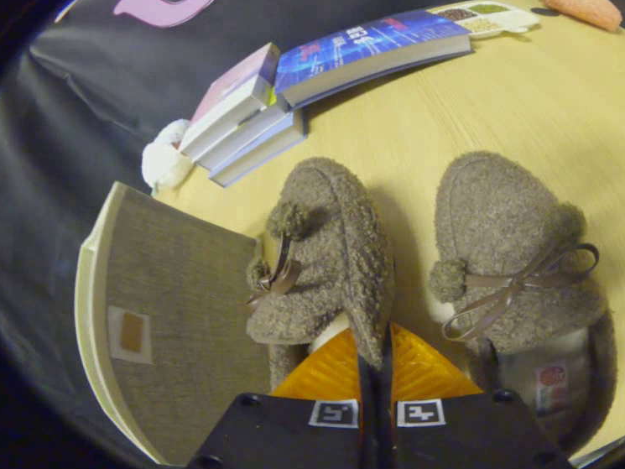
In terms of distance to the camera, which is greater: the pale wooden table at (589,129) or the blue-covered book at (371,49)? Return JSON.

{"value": "blue-covered book"}

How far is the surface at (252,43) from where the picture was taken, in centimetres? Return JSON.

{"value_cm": 53.5}

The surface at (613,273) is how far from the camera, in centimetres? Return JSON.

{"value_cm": 10.3}

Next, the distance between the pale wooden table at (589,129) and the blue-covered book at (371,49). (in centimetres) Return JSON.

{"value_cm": 27.0}

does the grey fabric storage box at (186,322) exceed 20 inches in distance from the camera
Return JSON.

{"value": false}

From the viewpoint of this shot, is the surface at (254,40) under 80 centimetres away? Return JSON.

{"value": true}

